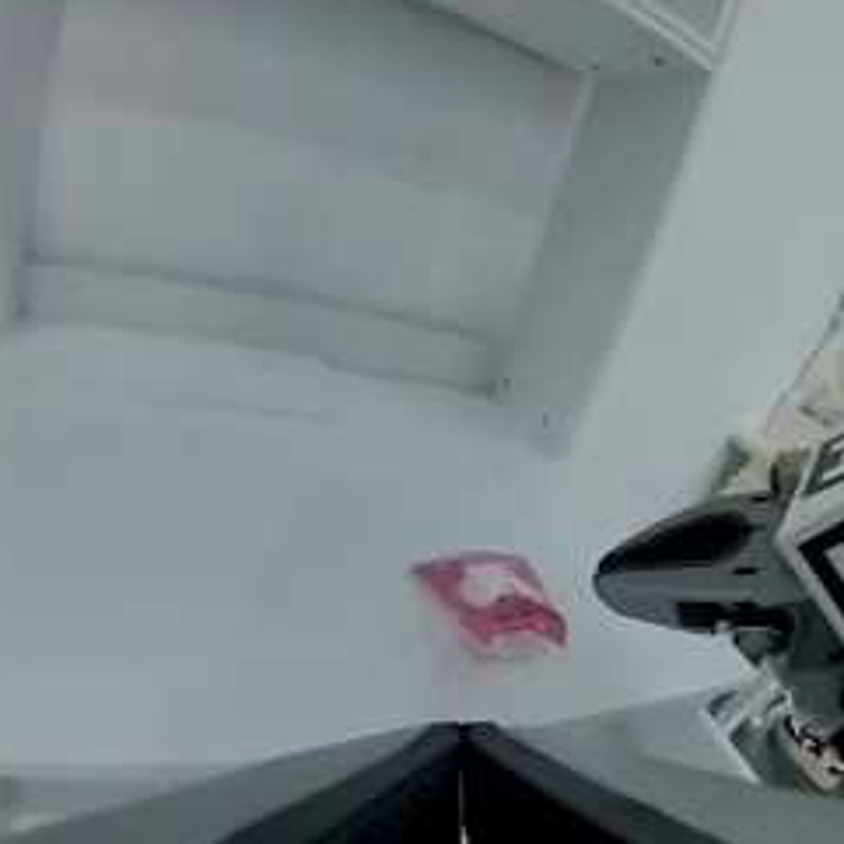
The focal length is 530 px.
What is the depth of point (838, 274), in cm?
106.8
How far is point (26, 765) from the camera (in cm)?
18.6
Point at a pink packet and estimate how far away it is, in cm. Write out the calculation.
Location: (492, 593)
Edges: (432, 607), (555, 607)
Size in the image = 555 − 432 = 123 px
Real size ≈ 8.6 cm
Depth = focal length × real size ÷ size in the image = 530 × 8.6 ÷ 123 = 37.1 cm
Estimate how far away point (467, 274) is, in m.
0.77
